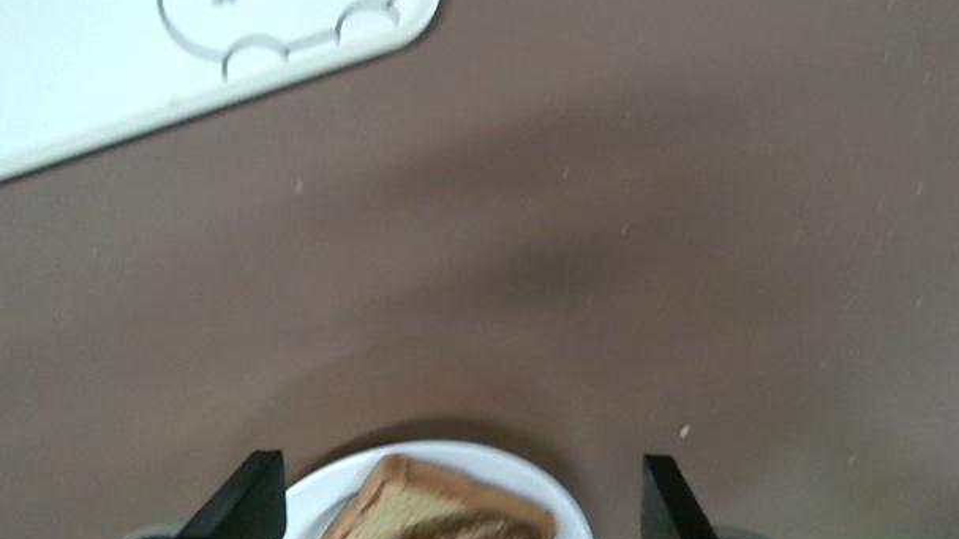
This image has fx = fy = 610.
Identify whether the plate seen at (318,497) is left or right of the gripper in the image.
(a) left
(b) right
a
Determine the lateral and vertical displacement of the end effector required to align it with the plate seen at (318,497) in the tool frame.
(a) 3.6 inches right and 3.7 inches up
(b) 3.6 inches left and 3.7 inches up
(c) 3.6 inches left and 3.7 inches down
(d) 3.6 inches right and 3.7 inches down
c
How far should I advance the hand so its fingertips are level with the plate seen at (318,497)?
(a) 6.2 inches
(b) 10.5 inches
a
